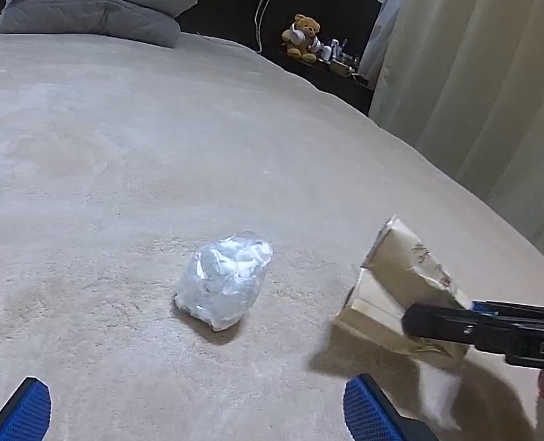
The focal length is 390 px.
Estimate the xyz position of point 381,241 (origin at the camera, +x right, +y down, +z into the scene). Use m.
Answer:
(0.063, 0.010, 0.220)

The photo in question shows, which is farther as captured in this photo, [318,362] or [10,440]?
[318,362]

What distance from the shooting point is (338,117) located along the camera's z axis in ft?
3.119

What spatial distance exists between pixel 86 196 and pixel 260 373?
0.190 metres

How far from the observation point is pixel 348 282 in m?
0.321

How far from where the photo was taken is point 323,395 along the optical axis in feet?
0.695

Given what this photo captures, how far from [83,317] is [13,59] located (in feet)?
2.320

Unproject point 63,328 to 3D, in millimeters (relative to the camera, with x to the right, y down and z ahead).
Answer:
(-109, 56, 180)

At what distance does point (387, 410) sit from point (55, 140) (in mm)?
370

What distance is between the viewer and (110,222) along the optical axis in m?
0.268

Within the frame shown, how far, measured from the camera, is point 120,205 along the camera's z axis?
0.290 metres

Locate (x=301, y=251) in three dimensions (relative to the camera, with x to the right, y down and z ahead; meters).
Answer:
(0.026, 0.026, 0.334)

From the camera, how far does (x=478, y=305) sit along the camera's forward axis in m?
0.229

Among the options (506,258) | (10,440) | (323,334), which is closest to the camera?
(10,440)

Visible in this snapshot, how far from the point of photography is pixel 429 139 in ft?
5.979

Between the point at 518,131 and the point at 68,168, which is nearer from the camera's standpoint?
the point at 68,168

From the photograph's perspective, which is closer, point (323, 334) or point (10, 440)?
point (10, 440)

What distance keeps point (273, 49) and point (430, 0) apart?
896mm

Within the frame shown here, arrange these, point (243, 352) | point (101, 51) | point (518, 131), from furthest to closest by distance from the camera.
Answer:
point (518, 131)
point (101, 51)
point (243, 352)

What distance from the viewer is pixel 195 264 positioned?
0.221 metres

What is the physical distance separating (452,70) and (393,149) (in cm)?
116.4

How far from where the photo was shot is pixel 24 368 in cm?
15.0

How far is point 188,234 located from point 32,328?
0.469ft
